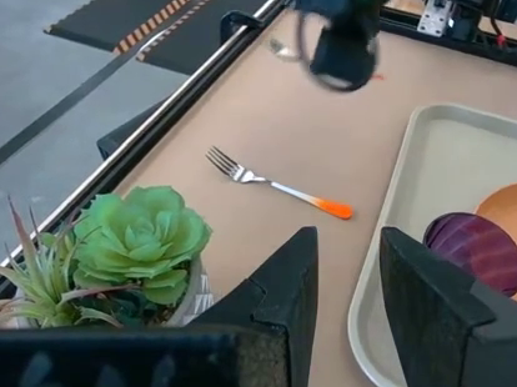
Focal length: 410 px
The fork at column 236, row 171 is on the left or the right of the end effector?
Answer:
Left
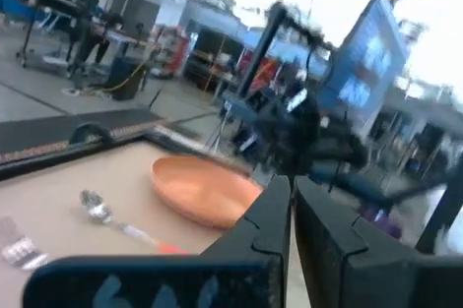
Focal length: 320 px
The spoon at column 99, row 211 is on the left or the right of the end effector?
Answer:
Left
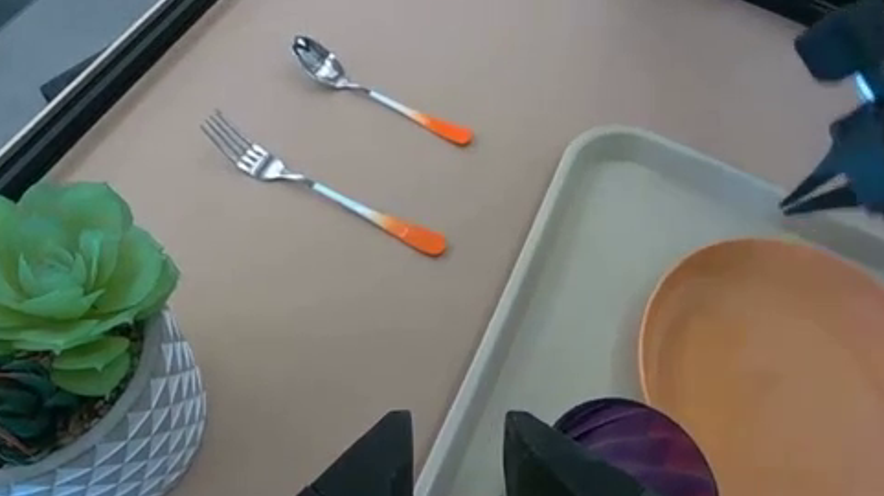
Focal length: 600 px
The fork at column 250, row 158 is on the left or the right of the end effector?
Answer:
Left
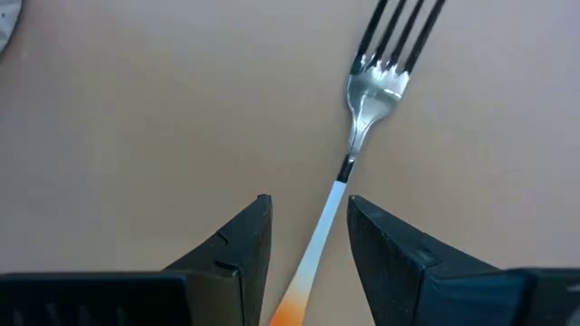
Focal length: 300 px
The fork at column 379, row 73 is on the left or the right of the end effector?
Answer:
Right
